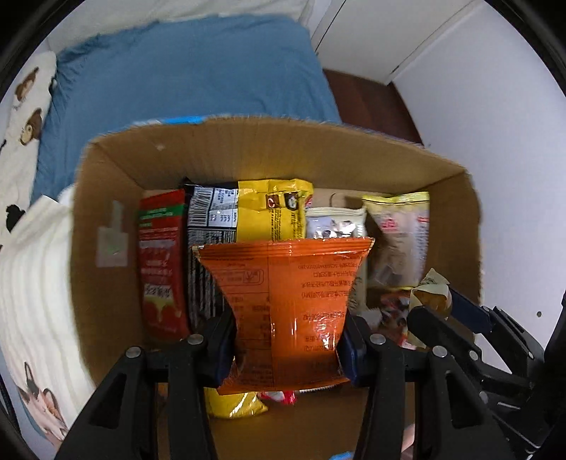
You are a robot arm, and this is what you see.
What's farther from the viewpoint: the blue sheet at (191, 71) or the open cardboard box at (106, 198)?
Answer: The blue sheet
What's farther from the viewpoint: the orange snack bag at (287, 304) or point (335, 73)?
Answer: Point (335, 73)
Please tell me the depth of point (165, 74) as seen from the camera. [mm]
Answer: Roughly 500 millimeters
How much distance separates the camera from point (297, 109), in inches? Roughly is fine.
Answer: Roughly 23 inches
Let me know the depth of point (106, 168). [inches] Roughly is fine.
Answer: Roughly 4 inches
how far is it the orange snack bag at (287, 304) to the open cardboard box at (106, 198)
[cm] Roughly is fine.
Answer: Roughly 14 centimeters
